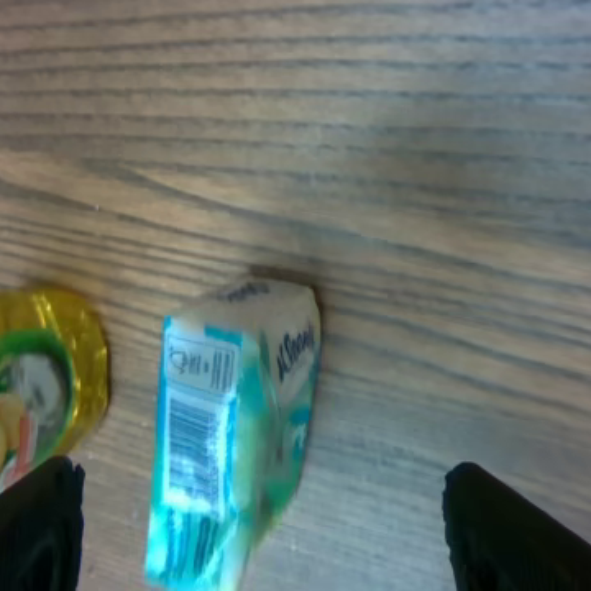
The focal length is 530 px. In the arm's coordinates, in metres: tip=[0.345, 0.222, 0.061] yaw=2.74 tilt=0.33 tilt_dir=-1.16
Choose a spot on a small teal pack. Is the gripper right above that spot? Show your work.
Small teal pack: pixel (233, 429)
Spot straight below the gripper: (335, 361)
Offset right in the image ≈ -0.016 m
Offset up in the image ≈ 0.001 m
Image right, in the arm's axes = (cos(yaw), sin(yaw)) = (cos(2.74), sin(2.74)) = (-0.920, 0.391)
Image up, in the arm's axes = (-sin(yaw), cos(yaw)) = (-0.391, -0.920)
Move = offset right × image right + offset up × image up = -0.016 × (-0.920, 0.391) + 0.001 × (-0.391, -0.920) = (0.014, -0.007) m
Target = tip + move = (0.345, 0.222) + (0.014, -0.007) = (0.359, 0.215) m
Length of the move = √(0.014² + (-0.007)²) = 0.016 m
Lined up (within 0.02 m)? 0.016 < 0.02, so yes
